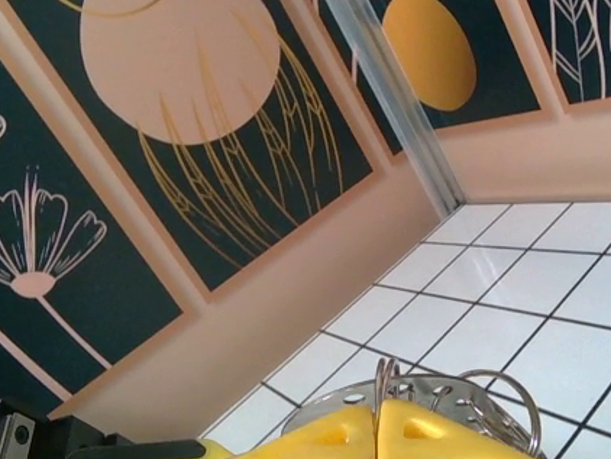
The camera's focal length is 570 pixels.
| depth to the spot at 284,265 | 815 mm |
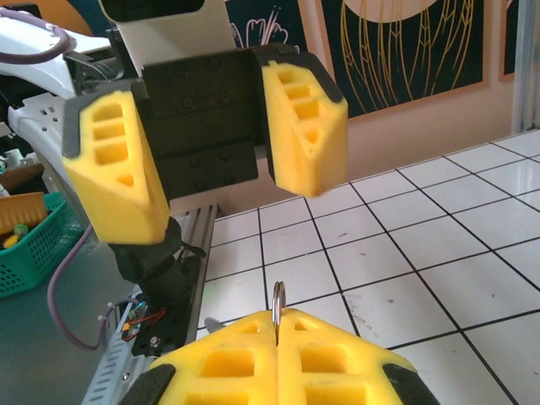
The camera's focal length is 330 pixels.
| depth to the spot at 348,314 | 399 mm |
